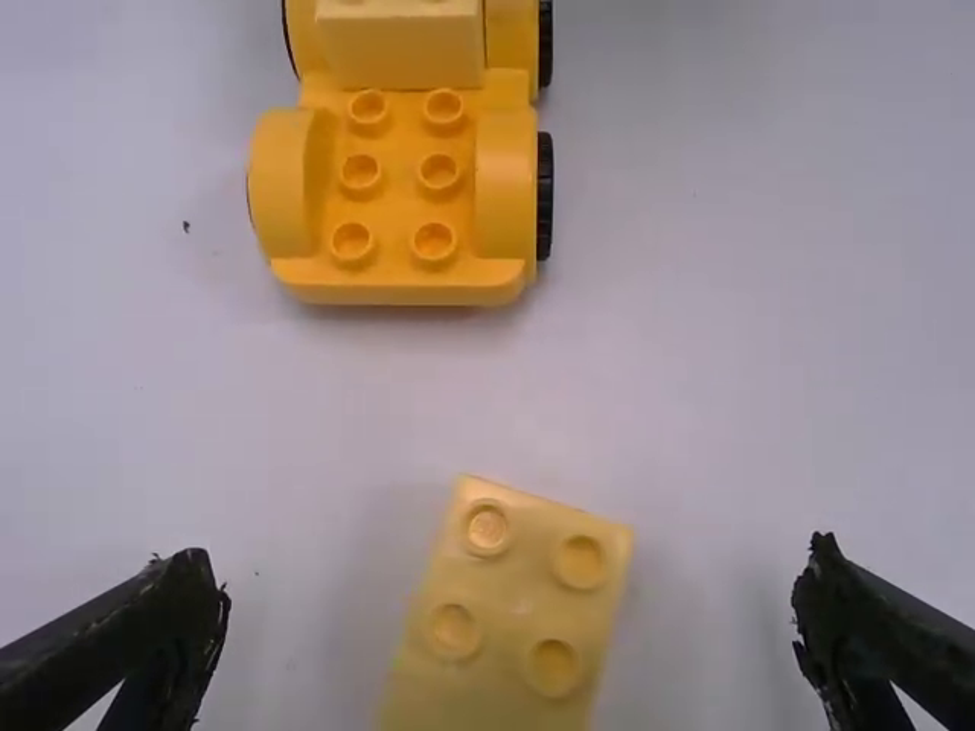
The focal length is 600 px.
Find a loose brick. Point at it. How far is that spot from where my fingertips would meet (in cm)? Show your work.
Where the fingertips would meet: at (503, 586), depth: about 9.5 cm
Loose brick: at (518, 617), depth: about 9.6 cm
Forward = object depth - fingertip depth = 9.6 - 9.5 = 0.1 cm
Right of the fingertips: about 0.2 cm
Down from the fingertips: about 0.6 cm
Straight-line distance = sqrt(forward^2 + right^2 + down^2) = sqrt(0.1^2 + 0.2^2 + 0.6^2) = 0.6 cm
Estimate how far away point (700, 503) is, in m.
0.119
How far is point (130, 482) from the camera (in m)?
0.125
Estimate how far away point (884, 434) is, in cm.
12.2
